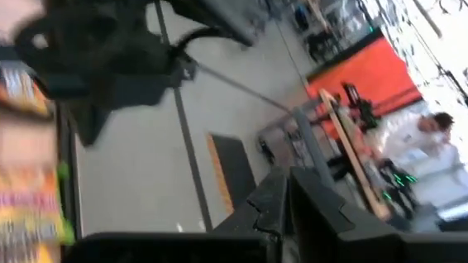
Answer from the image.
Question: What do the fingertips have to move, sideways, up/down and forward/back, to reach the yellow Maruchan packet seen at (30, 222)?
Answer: left by 309 millimeters, down by 174 millimeters, forward by 182 millimeters

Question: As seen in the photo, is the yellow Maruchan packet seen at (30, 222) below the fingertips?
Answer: yes

